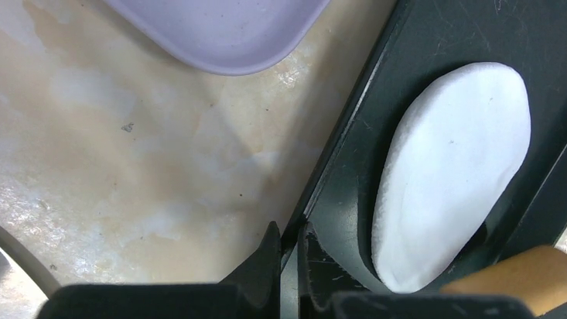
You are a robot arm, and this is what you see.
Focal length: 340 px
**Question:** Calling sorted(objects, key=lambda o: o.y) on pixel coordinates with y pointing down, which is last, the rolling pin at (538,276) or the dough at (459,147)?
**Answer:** the rolling pin

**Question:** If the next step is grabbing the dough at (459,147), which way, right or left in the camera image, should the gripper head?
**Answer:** right

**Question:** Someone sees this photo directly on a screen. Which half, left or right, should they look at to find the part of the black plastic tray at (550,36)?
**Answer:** right

